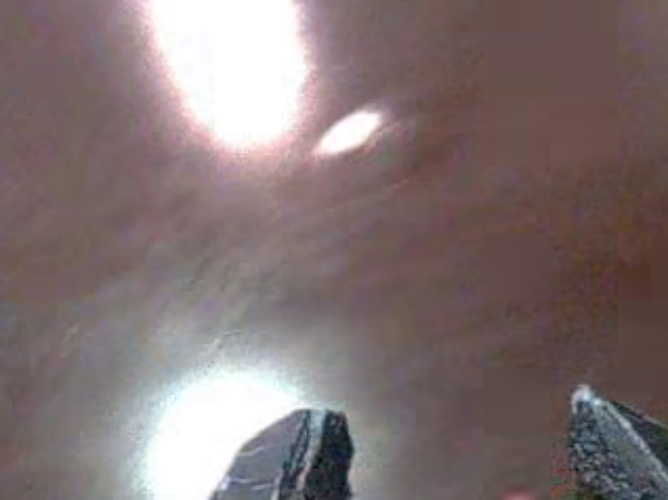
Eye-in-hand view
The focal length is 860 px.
Let me check the distance from the surface at (x=9, y=456) to the surface at (x=414, y=387). In centimetres, please. No need to be exact. Spell it out. Nine centimetres
Depth of the surface at (x=9, y=456) from the viewer? In centimetres, please. No need to be exact. Spell it out. Nineteen centimetres
How much distance separates the camera from the surface at (x=414, y=387)? In centimetres, please. No need to be exact. Spell it out. Eighteen centimetres
does the surface at (x=446, y=261) exceed 10 centimetres in distance from the camera Yes
How far is the surface at (x=3, y=490) from the surface at (x=437, y=400)? In centimetres, please. No need to be exact. Spell it out. Ten centimetres
